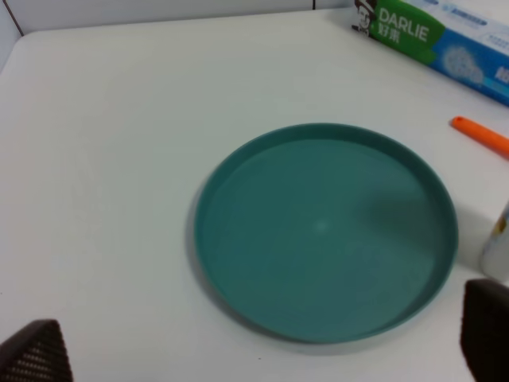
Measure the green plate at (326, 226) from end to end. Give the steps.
Physical size: about 22.3 cm
Edge pixels: (195, 233), (457, 233)
Size in the image = 457 - 195 = 262 px
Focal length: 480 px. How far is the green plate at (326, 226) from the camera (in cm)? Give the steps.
Distance from the camera = focal length * physical size / size in the image = 480 * 22.3 / 262 = 40.9 cm
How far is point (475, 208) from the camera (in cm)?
44.0
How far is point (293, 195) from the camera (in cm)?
45.6
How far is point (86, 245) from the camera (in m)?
0.438
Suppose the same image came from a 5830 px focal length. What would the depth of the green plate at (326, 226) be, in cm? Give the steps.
Distance from the camera = focal length * physical size / size in the image = 5830 * 22.3 / 262 = 496.2 cm
